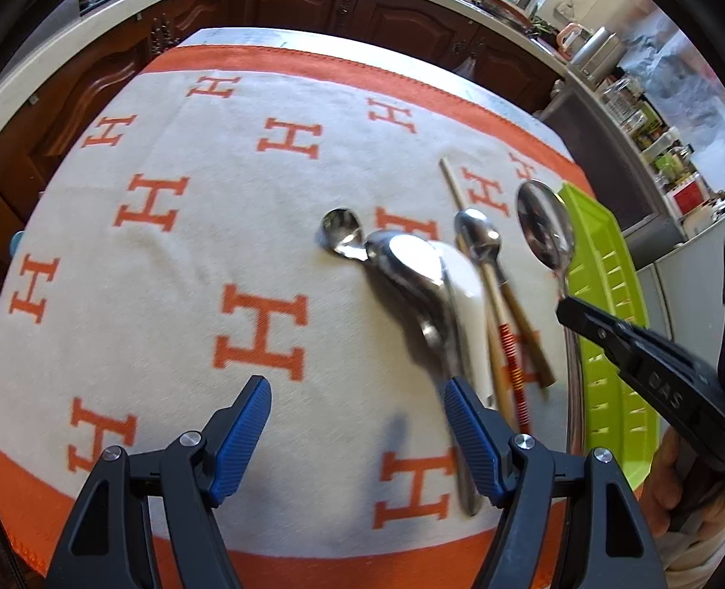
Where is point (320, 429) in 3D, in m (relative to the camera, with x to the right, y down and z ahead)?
(-0.020, 0.066, 0.133)

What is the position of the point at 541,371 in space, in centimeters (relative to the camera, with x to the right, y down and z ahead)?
(13.4, 5.6, 18.5)

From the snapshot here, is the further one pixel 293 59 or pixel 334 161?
pixel 293 59

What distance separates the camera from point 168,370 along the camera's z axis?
12.0 centimetres

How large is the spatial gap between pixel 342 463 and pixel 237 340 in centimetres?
8.1

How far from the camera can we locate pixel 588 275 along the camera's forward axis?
202mm

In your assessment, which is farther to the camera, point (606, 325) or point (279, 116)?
point (279, 116)

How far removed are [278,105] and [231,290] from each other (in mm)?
175

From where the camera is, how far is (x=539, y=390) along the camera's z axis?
0.182 metres

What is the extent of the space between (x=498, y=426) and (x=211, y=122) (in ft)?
0.866

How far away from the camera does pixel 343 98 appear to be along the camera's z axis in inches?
9.34

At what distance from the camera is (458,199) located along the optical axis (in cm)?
22.2

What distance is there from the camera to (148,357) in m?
0.119

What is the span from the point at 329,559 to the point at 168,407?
0.114 m

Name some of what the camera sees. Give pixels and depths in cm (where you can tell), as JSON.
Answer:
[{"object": "green tray", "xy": [612, 292]}, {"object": "orange-and-cream patterned cloth", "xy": [188, 268], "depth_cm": 14.2}]

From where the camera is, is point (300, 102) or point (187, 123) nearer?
point (187, 123)

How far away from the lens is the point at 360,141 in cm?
21.7

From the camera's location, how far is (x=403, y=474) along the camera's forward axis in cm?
13.5
